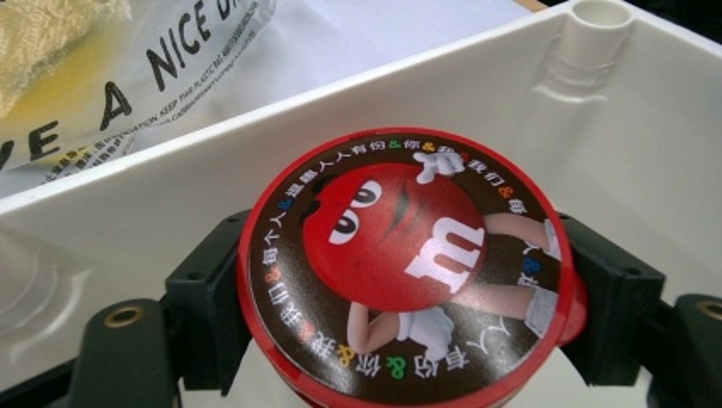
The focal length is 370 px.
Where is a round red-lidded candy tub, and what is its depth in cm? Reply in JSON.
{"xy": [409, 262], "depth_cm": 6.4}
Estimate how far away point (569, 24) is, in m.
0.111
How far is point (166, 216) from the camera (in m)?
0.095
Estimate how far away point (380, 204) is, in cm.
7.1
